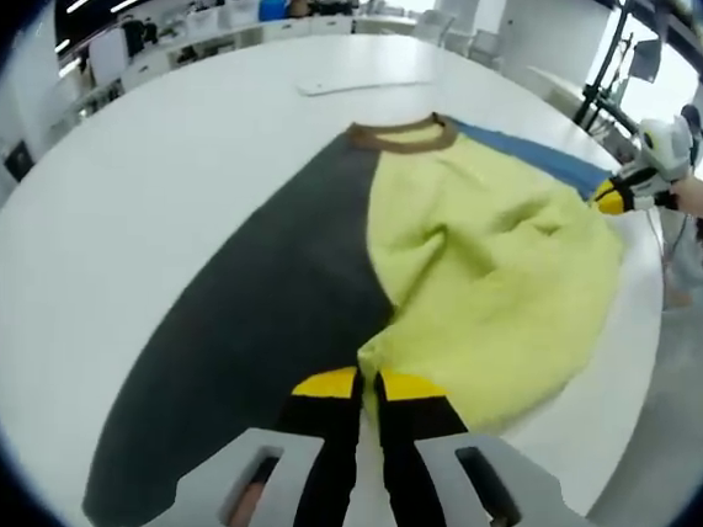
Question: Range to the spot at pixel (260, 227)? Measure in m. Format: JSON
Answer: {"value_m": 0.180}

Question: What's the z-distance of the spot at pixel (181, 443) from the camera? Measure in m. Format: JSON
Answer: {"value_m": 0.097}

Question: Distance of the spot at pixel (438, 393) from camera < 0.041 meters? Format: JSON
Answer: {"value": false}

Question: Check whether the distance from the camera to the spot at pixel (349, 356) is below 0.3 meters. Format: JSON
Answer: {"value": true}

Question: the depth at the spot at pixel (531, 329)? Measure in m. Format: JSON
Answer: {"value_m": 0.134}

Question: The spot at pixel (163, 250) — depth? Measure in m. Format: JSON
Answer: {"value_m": 0.167}

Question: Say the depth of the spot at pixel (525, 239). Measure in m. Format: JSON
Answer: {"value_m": 0.184}

